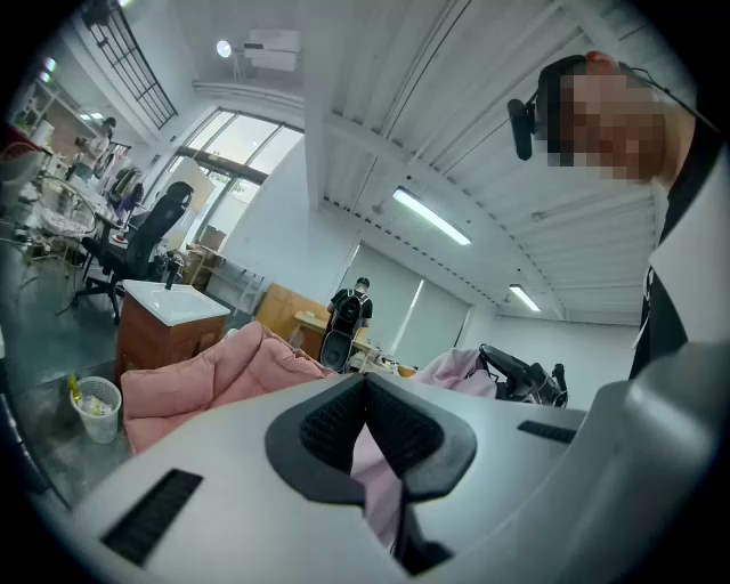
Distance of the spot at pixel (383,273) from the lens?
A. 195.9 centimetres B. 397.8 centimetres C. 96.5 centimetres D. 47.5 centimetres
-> B. 397.8 centimetres
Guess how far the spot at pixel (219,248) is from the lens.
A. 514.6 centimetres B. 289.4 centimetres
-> B. 289.4 centimetres
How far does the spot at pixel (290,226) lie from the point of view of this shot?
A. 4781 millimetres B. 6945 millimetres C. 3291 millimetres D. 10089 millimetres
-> C. 3291 millimetres
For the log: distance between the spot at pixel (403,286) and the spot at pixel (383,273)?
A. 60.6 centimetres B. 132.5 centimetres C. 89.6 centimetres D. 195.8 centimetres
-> A. 60.6 centimetres
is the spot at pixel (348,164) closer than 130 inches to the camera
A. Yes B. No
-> A. Yes
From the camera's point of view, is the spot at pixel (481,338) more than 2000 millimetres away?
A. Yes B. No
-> A. Yes
